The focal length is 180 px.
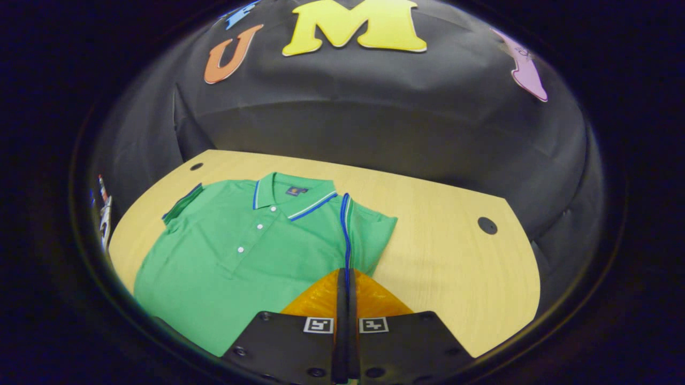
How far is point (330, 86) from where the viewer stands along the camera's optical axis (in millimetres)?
320

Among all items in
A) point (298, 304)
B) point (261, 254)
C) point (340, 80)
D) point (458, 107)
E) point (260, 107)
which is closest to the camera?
point (298, 304)

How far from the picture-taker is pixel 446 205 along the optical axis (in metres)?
0.321

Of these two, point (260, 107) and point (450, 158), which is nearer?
point (450, 158)

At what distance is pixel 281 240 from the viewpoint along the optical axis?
237 millimetres

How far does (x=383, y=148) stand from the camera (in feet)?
1.314

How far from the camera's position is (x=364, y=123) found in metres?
0.367

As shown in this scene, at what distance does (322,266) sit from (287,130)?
1.353ft

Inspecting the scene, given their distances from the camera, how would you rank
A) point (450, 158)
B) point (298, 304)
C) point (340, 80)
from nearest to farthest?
point (298, 304) < point (340, 80) < point (450, 158)

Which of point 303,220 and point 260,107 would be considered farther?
point 260,107

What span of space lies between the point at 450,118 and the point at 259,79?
1.686 feet

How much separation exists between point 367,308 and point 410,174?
40.8cm

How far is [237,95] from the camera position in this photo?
37.3 centimetres

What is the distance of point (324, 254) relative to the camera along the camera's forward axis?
22.0 centimetres

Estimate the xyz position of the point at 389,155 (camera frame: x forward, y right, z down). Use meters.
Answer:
(0.409, 0.117, -0.118)

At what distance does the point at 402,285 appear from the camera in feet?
0.594

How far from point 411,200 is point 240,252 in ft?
1.082

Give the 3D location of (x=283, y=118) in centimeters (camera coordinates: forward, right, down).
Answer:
(40.9, -16.4, -24.8)

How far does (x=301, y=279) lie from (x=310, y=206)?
16.1 centimetres

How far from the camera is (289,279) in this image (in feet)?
0.593

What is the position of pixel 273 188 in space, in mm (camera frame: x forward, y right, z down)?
(351, -151, -22)

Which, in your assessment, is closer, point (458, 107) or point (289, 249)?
point (289, 249)

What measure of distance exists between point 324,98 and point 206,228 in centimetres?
40.5
